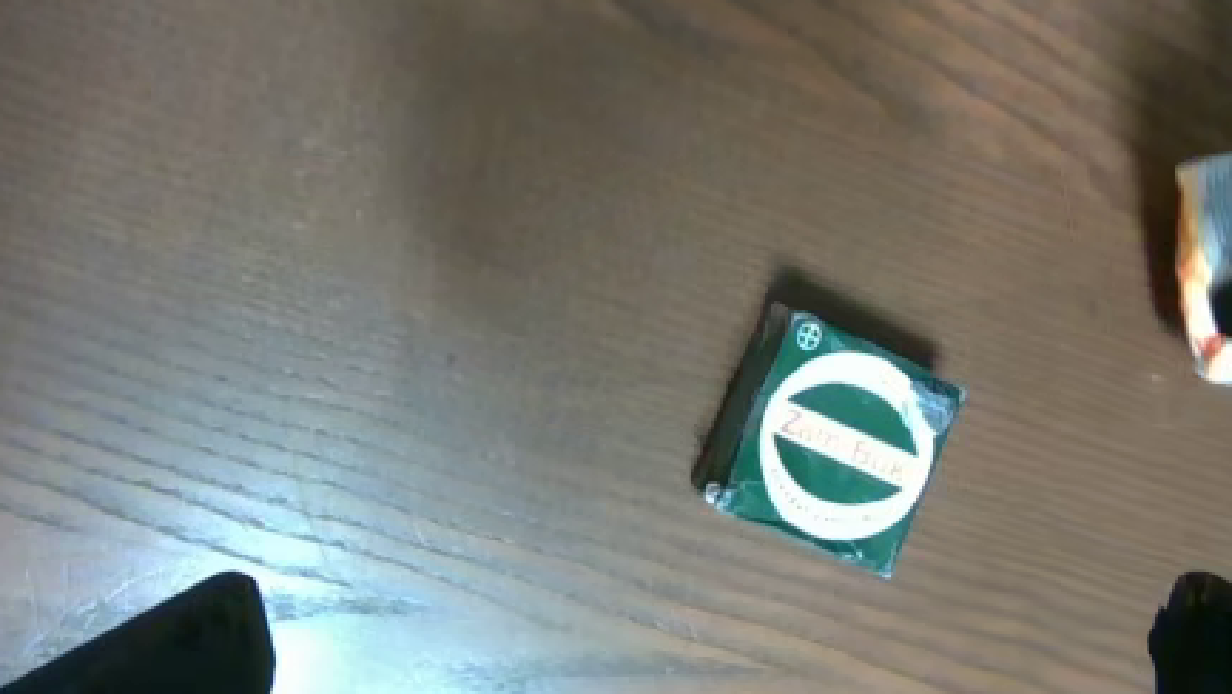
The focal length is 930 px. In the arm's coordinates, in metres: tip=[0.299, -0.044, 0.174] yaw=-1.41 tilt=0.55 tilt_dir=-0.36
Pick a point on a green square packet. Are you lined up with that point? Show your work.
Green square packet: pixel (840, 413)
Where the gripper would land: (518, 426)
Offset right in the image ~ 0.090 m
Offset up in the image ~ 0.005 m
Image right, in the arm's axes = (cos(yaw), sin(yaw)) = (cos(-1.41), sin(-1.41)) = (0.160, -0.987)
Image up, in the arm's axes = (-sin(yaw), cos(yaw)) = (0.987, 0.160)
Move = offset right * image right + offset up * image up = 0.090 * (0.160, -0.987) + 0.005 * (0.987, 0.160) = (0.019, -0.088) m
New position = tip + move = (0.299, -0.044) + (0.019, -0.088) = (0.318, -0.132) m
Distance to move = sqrt(0.019**2 + (-0.088)**2) = 0.090 m
Lined up (within 0.02 m)? 0.090 >= 0.02, so no
